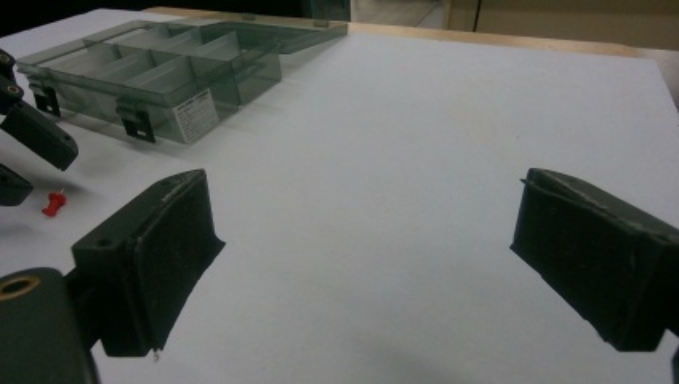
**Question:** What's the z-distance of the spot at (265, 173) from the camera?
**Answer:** Its depth is about 23.3 centimeters.

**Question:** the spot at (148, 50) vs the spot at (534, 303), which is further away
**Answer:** The spot at (148, 50), by depth.

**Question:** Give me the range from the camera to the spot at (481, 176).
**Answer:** Close to 21.5 centimeters.

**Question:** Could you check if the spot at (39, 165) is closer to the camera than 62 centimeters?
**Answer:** yes

